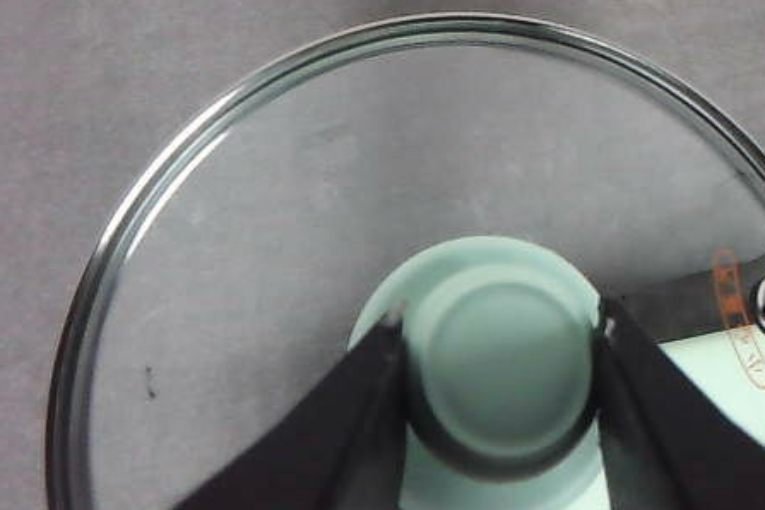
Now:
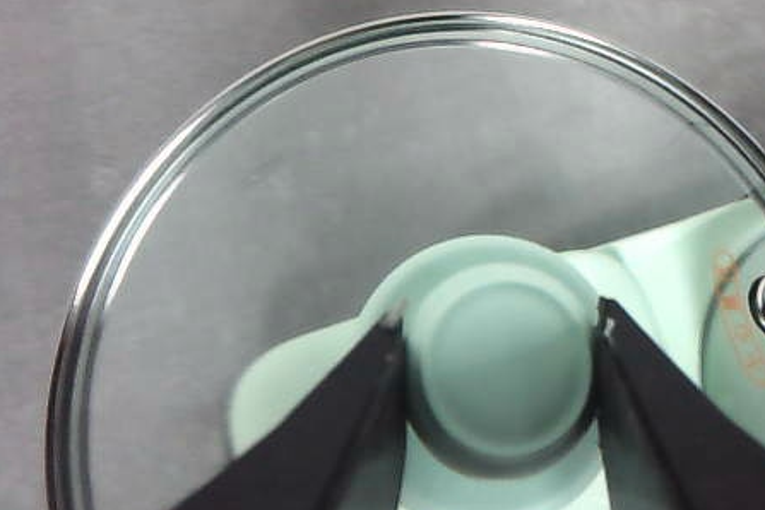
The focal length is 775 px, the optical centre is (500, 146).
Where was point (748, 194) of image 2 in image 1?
moved
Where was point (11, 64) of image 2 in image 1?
[241, 75]
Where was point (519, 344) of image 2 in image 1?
moved
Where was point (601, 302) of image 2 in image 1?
on the gripper
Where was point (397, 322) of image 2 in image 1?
on the gripper
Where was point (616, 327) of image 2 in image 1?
on the gripper
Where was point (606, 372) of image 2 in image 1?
on the gripper
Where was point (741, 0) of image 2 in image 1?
out of view
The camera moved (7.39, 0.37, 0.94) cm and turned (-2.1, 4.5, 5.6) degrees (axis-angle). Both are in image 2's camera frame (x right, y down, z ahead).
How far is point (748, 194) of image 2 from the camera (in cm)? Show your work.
In image 1: it moved, so can't triangulate
Depth by eye ~ 17.1 cm
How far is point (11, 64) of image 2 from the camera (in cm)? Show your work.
In image 1: (241, 75)
Lens distortion: small
Without the rotation = (241, 75) rotated by (2.1, -4.5, -5.6) degrees = (163, 73)
Disparity in x = 163 - 11 = 152 px
Pixels from centre = 163 - 500 = -337 px
Depth = (focal length * move right - pixels from centre * move ahead) / disparity = (775 * 7.39 - (-337) * 0.94) / 152 = (5727.25 - (-316.78)) / 152 = 6044.03 / 152 = 39.8 cm
